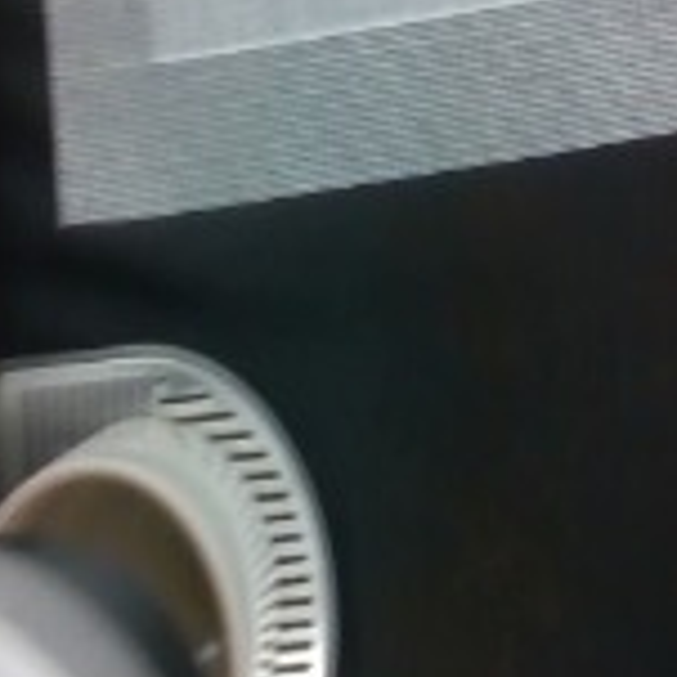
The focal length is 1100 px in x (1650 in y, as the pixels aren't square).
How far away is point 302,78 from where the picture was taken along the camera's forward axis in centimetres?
45.6

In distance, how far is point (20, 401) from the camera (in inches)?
17.16

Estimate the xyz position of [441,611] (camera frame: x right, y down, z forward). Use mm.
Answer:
(43, 76, 456)

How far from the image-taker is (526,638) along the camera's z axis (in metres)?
0.456

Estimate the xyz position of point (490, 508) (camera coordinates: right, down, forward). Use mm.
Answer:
(64, 47, 456)

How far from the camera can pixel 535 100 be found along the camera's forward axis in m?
0.454

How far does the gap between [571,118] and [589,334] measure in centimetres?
6.0

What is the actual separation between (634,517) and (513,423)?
57mm

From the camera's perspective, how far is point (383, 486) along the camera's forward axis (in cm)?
45.6

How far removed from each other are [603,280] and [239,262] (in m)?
0.150

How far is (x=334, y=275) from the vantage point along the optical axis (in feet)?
1.494

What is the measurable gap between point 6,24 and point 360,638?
221 mm

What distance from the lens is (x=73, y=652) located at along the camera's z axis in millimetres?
170

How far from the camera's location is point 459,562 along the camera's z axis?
1.496 feet

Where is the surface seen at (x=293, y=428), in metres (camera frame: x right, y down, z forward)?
(-0.019, 0.025, 0.456)

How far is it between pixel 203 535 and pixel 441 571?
0.465 feet

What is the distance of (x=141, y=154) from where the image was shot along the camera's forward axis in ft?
1.496

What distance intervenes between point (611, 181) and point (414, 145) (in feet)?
0.268
